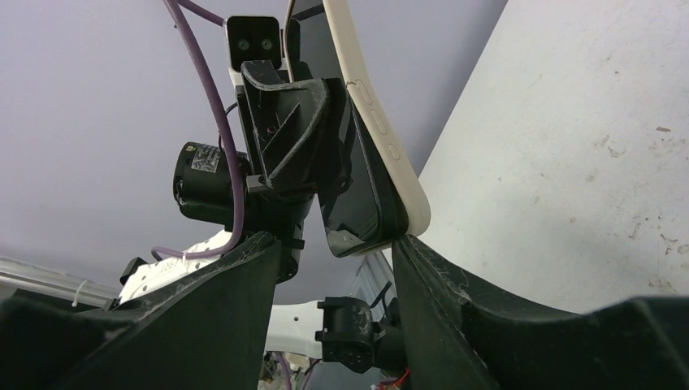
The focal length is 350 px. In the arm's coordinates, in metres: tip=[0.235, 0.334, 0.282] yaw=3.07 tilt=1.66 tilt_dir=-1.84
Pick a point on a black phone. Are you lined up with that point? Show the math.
Black phone: pixel (362, 206)
Spot straight below the gripper: (367, 248)
Gap right in the picture: about 0.011 m
Gap up in the picture: about 0.013 m
Picture right, in the arm's axes = (cos(yaw), sin(yaw)) = (cos(3.07), sin(3.07)) = (-0.997, 0.072)
Picture up, in the arm's axes = (-sin(yaw), cos(yaw)) = (-0.072, -0.997)
Move = gap right * picture right + gap up * picture up = 0.011 * (-0.997, 0.072) + 0.013 * (-0.072, -0.997) = (-0.012, -0.012) m
Goal = tip + move = (0.235, 0.334) + (-0.012, -0.012) = (0.223, 0.322) m
Length of the move = sqrt((-0.012)^2 + (-0.012)^2) = 0.017 m
Lined up (within 0.02 m)? 0.017 < 0.02, so yes
